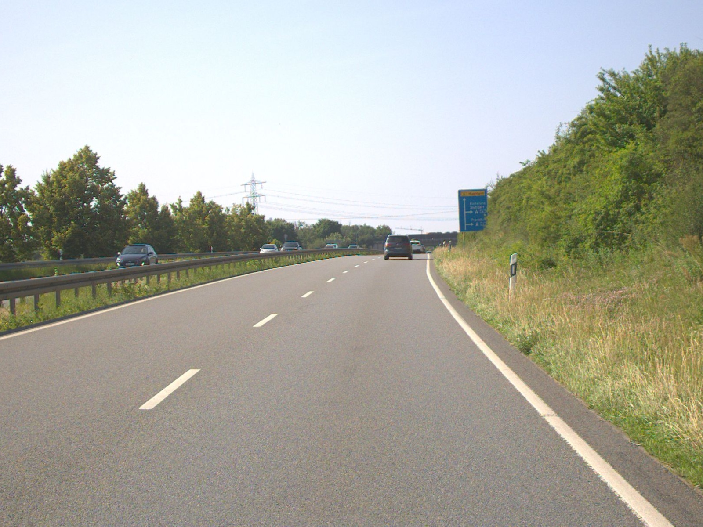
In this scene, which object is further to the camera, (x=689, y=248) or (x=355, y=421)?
(x=689, y=248)

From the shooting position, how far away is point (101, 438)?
11407 mm

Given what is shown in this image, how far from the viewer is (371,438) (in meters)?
11.6

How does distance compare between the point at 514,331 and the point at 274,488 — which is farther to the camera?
the point at 514,331

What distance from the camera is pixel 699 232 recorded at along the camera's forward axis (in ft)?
97.8

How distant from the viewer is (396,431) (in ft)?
39.4

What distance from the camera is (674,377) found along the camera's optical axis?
12141 mm

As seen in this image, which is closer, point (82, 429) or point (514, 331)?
point (82, 429)

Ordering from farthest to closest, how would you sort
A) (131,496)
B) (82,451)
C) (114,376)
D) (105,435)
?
(114,376), (105,435), (82,451), (131,496)

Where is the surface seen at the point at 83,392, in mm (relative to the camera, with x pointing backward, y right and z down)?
(-14852, -2641, 1262)

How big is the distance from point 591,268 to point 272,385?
77.3 ft

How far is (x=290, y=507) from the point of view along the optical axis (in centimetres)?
859

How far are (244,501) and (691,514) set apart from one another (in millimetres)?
2556

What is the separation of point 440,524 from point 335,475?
189 cm

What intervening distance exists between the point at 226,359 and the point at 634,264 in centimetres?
1857

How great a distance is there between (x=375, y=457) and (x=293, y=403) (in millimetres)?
3526

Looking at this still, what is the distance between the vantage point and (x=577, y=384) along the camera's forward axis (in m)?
15.4

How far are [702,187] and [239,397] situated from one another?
710 inches

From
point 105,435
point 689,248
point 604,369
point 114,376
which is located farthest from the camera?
point 689,248

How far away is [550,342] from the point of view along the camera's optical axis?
1919cm

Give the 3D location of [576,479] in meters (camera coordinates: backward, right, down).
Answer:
(-9.61, 1.44, 1.37)

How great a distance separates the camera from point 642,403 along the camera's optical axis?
41.5 feet

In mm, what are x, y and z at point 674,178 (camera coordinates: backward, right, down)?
(-35210, 7577, -1966)
